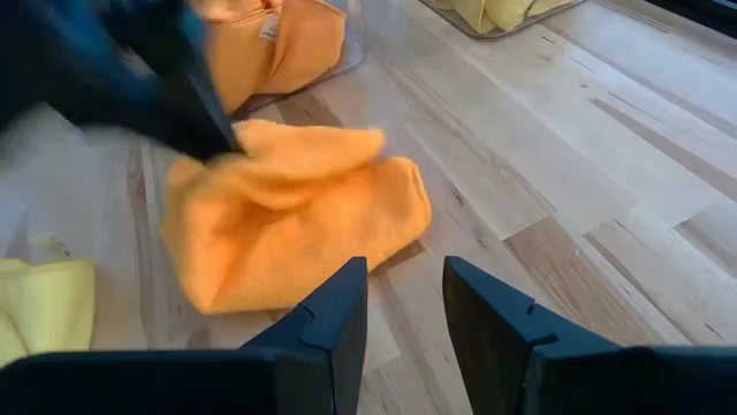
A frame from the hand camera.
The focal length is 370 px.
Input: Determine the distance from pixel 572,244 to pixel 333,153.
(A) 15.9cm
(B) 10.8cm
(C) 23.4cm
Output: (A) 15.9cm
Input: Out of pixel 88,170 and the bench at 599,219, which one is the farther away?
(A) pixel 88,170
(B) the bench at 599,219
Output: (A) pixel 88,170
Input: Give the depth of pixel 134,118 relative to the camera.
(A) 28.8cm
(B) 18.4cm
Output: (B) 18.4cm
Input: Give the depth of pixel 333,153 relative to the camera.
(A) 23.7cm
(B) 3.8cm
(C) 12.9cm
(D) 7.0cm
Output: (A) 23.7cm
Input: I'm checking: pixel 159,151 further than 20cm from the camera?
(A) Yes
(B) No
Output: (A) Yes
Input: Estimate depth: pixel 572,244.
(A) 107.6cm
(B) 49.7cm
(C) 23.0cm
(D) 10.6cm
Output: (C) 23.0cm
